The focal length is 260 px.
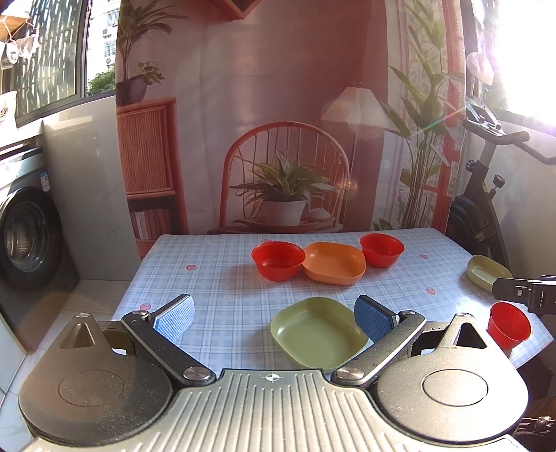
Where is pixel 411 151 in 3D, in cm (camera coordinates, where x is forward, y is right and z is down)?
(80.4, 47.8, -29.0)

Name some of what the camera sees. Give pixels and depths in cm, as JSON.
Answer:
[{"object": "olive-green rounded-square plate", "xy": [318, 331], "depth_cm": 42.4}]

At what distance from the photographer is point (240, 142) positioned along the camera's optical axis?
736mm

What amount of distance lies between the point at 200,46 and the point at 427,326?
0.812 m

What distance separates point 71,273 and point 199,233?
1.045 meters

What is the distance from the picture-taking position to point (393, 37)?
61.0cm

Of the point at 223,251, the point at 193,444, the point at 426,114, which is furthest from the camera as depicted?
the point at 426,114

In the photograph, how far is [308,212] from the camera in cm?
86.8

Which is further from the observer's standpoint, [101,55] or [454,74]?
[101,55]

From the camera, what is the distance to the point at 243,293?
0.522 m

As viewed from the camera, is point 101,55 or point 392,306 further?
point 101,55

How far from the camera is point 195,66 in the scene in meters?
0.614

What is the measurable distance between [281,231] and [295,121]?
365 millimetres

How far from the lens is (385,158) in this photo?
810mm

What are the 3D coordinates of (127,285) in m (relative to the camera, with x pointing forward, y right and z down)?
(1.276, -0.841, 0.295)

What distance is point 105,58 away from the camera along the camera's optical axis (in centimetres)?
91.3

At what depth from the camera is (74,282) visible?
120.3 cm

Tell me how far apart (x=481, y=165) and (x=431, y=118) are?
34.1 centimetres
